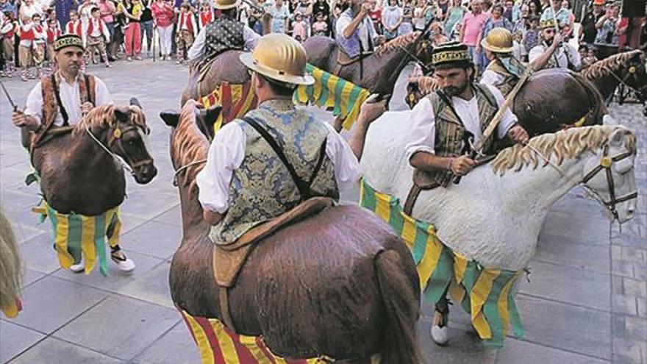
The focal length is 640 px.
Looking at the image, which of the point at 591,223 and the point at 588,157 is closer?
the point at 588,157

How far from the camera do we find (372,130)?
15.6 feet

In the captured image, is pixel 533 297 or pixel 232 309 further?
pixel 533 297

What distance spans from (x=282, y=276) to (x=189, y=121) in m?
1.15

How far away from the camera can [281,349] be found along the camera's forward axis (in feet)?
8.76

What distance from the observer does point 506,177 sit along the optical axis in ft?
12.1

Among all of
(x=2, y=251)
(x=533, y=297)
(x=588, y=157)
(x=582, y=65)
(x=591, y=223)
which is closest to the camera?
(x=2, y=251)

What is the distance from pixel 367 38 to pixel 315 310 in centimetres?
656

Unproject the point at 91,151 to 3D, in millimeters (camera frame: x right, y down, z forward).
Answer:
(-1644, -219, 4520)

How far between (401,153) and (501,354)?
146 cm

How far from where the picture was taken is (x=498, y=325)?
389 centimetres

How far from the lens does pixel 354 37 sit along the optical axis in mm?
8352

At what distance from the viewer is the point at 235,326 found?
285cm

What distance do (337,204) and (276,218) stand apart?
29cm

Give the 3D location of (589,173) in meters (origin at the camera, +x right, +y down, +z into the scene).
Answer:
(1.45, -0.04, 3.48)

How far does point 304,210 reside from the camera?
105 inches

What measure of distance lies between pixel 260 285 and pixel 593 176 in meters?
1.99

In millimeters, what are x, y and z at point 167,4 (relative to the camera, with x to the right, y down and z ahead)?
(-4219, -4785, 17219)

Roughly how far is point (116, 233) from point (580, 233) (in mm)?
4315

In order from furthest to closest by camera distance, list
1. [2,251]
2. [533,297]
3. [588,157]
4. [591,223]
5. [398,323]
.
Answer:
[591,223] > [533,297] > [588,157] > [398,323] > [2,251]

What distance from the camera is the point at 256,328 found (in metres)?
2.78

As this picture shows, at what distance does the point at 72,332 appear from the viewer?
4.29 meters

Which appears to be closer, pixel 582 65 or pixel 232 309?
pixel 232 309
